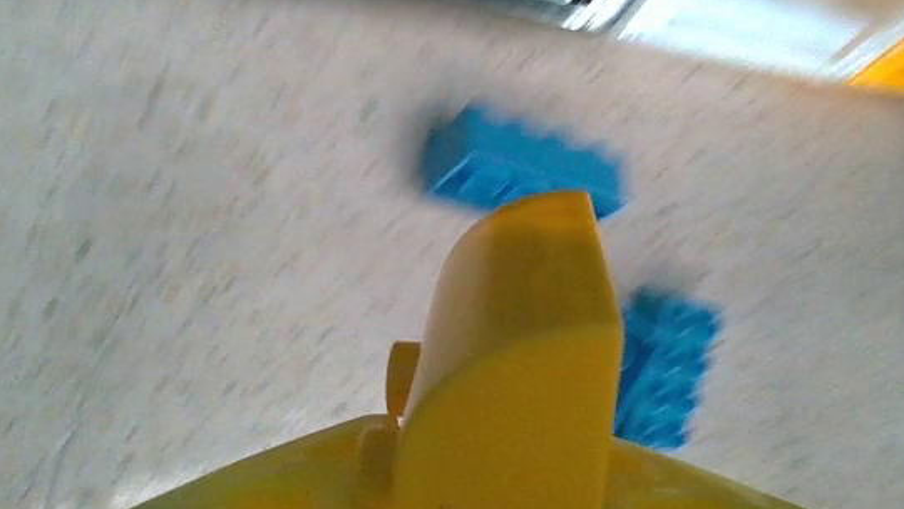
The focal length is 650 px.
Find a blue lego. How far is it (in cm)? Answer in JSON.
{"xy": [484, 161], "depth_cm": 19.8}
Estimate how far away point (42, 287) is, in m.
0.183
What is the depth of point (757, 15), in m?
0.224
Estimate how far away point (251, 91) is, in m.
0.198
